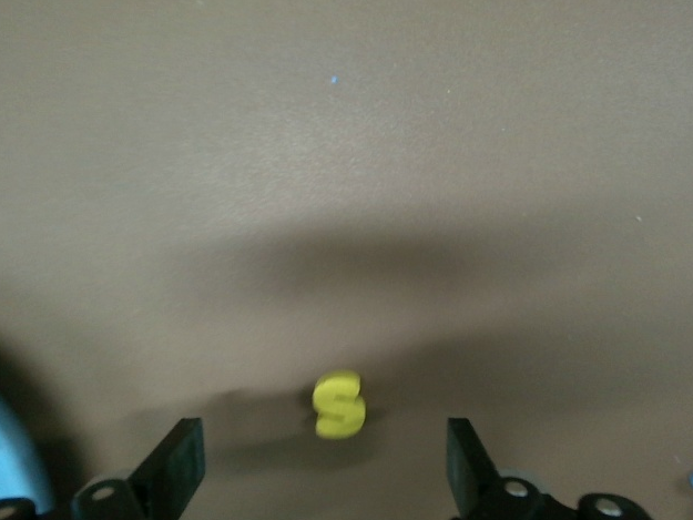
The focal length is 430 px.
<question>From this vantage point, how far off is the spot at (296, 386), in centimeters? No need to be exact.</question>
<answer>17 cm</answer>
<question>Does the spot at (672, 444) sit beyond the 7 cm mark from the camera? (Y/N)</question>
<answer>Y</answer>
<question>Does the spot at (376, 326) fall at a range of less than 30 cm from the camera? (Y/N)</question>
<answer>Y</answer>
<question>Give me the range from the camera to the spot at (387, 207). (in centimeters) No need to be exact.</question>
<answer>17 cm</answer>
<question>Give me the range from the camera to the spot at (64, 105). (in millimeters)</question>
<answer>161 mm</answer>
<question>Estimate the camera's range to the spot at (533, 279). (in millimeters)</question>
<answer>169 mm</answer>
